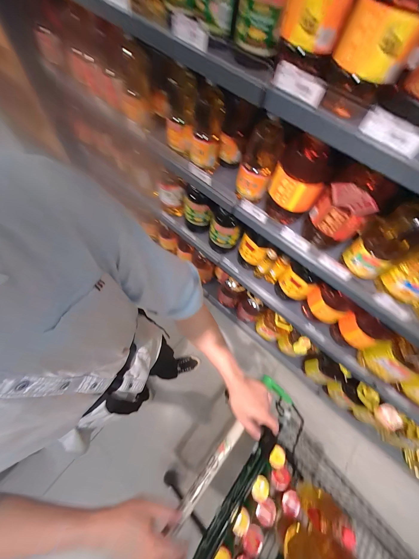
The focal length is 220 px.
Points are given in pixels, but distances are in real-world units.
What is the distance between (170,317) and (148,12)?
79.9cm

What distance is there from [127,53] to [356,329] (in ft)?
4.308

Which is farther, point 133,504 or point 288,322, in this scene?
point 288,322

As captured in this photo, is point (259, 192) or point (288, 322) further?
point (288, 322)

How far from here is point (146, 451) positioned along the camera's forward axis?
1162 mm

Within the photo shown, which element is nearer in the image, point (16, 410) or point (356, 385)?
point (16, 410)

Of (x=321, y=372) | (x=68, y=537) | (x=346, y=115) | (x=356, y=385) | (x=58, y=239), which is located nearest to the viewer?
(x=58, y=239)

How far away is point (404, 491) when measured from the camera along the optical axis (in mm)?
1339

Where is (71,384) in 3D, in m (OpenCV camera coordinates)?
(-0.196, 0.149, 0.306)

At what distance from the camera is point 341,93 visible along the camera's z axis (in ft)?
1.349

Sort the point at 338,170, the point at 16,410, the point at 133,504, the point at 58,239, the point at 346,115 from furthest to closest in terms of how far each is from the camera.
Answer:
the point at 338,170
the point at 346,115
the point at 133,504
the point at 16,410
the point at 58,239

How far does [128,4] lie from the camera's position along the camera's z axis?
21.82 inches

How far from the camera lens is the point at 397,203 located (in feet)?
1.816

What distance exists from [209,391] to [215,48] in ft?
4.654

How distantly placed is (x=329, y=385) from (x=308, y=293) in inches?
24.91

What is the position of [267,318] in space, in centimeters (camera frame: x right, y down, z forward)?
(31.8, 21.6, 119.3)

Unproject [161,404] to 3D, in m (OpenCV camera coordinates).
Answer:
(-0.285, 0.741, 1.273)

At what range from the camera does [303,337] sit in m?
1.124

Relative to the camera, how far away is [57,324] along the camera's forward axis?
0.222 meters

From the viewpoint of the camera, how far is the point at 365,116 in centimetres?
40.6

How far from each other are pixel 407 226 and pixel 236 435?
2.156 ft

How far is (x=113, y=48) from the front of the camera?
0.760 metres

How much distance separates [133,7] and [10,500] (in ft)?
3.609
